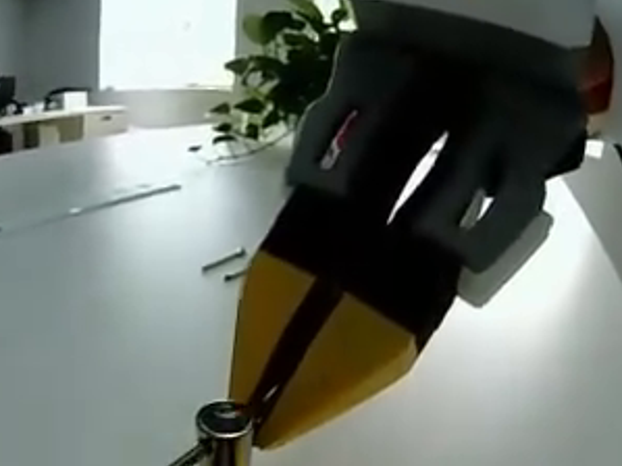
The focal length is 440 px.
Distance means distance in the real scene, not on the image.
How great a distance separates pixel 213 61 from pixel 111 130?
95.7 cm

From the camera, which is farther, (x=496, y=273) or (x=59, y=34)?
(x=59, y=34)

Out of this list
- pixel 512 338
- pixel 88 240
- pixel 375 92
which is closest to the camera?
pixel 375 92

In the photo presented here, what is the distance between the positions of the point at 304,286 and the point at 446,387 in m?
0.15

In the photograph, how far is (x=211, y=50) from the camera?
320.6cm

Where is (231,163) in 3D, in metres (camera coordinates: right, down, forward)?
(-0.137, -0.126, 0.777)

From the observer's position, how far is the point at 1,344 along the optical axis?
0.641 feet

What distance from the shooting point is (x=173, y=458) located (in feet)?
0.49

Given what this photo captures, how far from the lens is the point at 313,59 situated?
2.714 ft

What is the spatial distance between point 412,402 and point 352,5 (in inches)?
6.98

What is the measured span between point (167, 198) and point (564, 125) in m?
0.47

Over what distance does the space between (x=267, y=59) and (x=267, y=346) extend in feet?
2.57

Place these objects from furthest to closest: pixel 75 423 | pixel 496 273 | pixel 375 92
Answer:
pixel 75 423 → pixel 375 92 → pixel 496 273

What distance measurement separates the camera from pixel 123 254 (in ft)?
1.10

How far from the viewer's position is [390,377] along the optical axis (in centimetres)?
10.2

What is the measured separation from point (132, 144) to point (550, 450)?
98.5 centimetres

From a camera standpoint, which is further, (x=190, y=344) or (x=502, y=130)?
(x=190, y=344)

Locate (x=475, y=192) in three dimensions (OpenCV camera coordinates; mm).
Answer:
(46, -12, 117)

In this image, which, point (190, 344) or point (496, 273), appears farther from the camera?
point (190, 344)

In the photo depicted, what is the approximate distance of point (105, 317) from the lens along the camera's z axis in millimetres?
240

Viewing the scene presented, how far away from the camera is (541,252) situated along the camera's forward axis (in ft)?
1.68

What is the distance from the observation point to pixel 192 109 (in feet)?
11.06

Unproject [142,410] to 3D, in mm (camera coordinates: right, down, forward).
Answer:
(-73, 78, 172)
